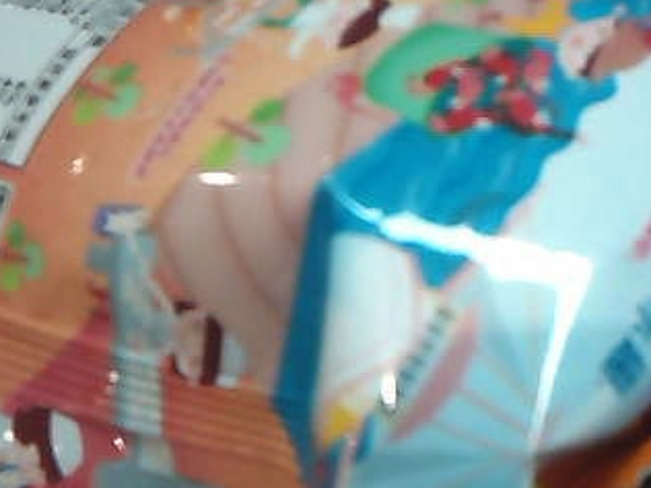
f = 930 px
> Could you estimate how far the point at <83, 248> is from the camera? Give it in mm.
The point at <83, 248> sits about 98 millimetres away.
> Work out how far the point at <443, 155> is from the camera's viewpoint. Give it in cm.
Somewhere near 7.6 centimetres.
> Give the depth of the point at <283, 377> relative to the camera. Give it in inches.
About 3.2 inches.
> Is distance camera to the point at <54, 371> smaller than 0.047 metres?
Nope.
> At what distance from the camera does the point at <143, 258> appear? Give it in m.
About 0.093 metres from the camera.
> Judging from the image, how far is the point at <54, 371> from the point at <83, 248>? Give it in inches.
~0.5 inches
